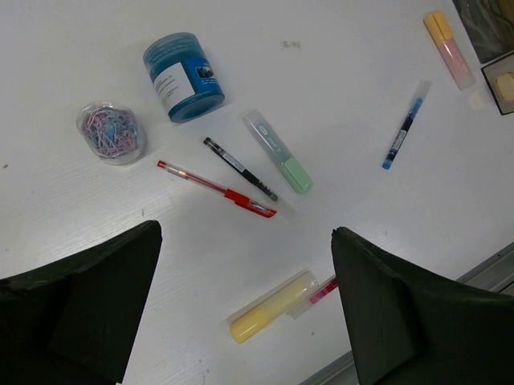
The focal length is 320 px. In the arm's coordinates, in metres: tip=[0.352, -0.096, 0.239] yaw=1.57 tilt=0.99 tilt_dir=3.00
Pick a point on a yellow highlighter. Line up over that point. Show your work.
Yellow highlighter: pixel (290, 296)
Spot straight below the gripper: (212, 227)
Offset right in the picture ≈ 0.094 m
Offset up in the picture ≈ -0.082 m
Picture right, in the arm's axes = (cos(yaw), sin(yaw)) = (cos(1.57), sin(1.57)) = (0.001, 1.000)
Picture up, in the arm's axes = (-sin(yaw), cos(yaw)) = (-1.000, 0.001)
Move = offset right × picture right + offset up × picture up = 0.094 × (0.001, 1.000) + (-0.082) × (-1.000, 0.001) = (0.082, 0.094) m
Goal = tip + move = (0.352, -0.096) + (0.082, 0.094) = (0.434, -0.002) m
Length of the move = √(0.082² + 0.094²) = 0.125 m
Already lined up (within 0.02 m)? 0.125 ≥ 0.02, so no
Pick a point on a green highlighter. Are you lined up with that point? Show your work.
Green highlighter: pixel (254, 120)
Spot straight below the gripper: (212, 227)
Offset right in the picture ≈ 0.046 m
Offset up in the picture ≈ 0.128 m
Picture right, in the arm's axes = (cos(yaw), sin(yaw)) = (cos(1.57), sin(1.57)) = (0.001, 1.000)
Picture up, in the arm's axes = (-sin(yaw), cos(yaw)) = (-1.000, 0.001)
Move = offset right × picture right + offset up × picture up = 0.046 × (0.001, 1.000) + 0.128 × (-1.000, 0.001) = (-0.128, 0.046) m
Goal = tip + move = (0.352, -0.096) + (-0.128, 0.046) = (0.224, -0.050) m
Length of the move = √((-0.128)² + 0.046²) = 0.136 m
Lined up (within 0.02 m)? 0.136 ≥ 0.02, so no
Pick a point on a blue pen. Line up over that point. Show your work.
Blue pen: pixel (426, 84)
Spot straight below the gripper: (212, 227)
Offset right in the picture ≈ 0.294 m
Offset up in the picture ≈ 0.203 m
Picture right, in the arm's axes = (cos(yaw), sin(yaw)) = (cos(1.57), sin(1.57)) = (0.001, 1.000)
Picture up, in the arm's axes = (-sin(yaw), cos(yaw)) = (-1.000, 0.001)
Move = offset right × picture right + offset up × picture up = 0.294 × (0.001, 1.000) + 0.203 × (-1.000, 0.001) = (-0.203, 0.294) m
Goal = tip + move = (0.352, -0.096) + (-0.203, 0.294) = (0.149, 0.198) m
Length of the move = √((-0.203)² + 0.294²) = 0.357 m
Already lined up (within 0.02 m)? 0.357 ≥ 0.02, so no
